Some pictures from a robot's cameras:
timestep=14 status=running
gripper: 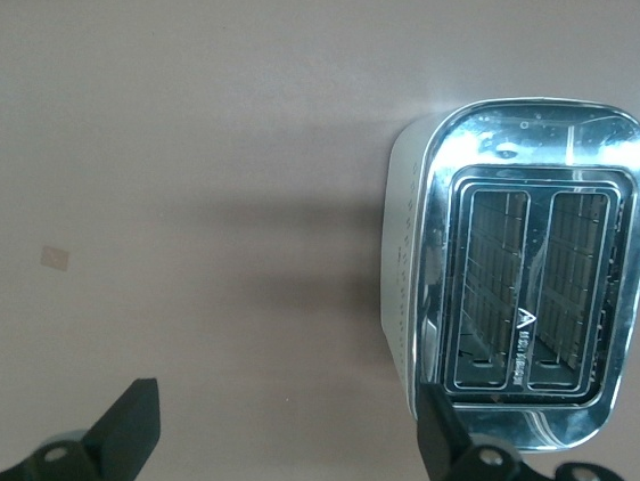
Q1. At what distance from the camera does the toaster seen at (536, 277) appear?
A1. Looks like 0.295 meters.

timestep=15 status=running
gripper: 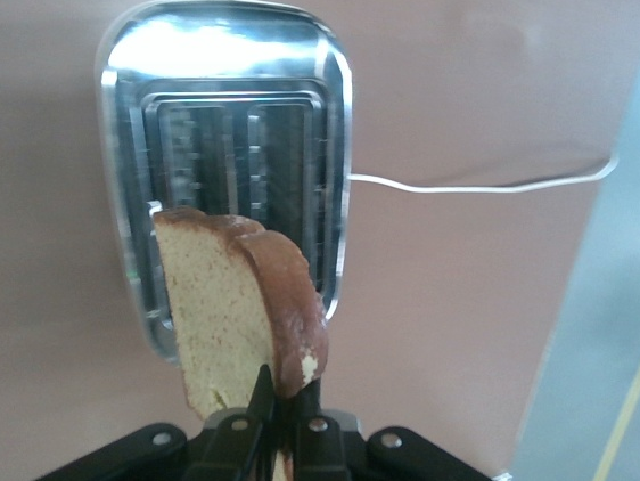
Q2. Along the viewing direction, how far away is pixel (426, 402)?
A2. The depth is 0.746 meters.

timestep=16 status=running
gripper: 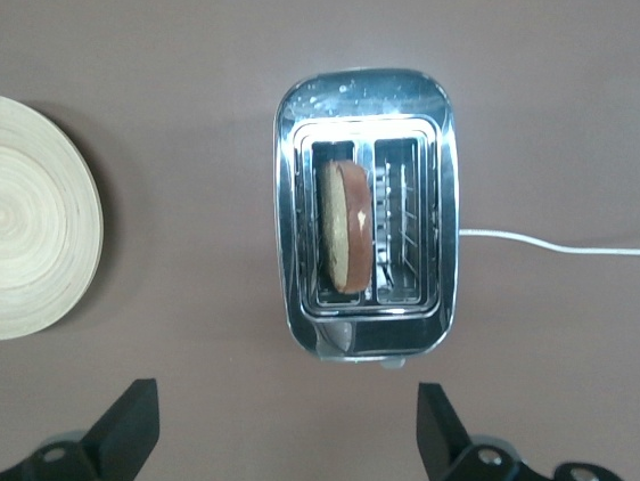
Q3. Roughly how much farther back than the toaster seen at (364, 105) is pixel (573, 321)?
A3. 0.204 meters, approximately.

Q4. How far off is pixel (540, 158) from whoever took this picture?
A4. About 0.533 meters from the camera.

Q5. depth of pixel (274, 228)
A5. About 0.560 meters from the camera.

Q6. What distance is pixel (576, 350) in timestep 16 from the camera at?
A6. 0.567 meters, roughly.

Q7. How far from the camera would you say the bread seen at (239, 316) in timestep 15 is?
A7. 0.161 meters, roughly.

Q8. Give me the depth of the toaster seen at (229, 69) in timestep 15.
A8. About 0.255 meters from the camera.

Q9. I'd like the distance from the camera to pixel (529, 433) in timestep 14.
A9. About 0.316 meters.

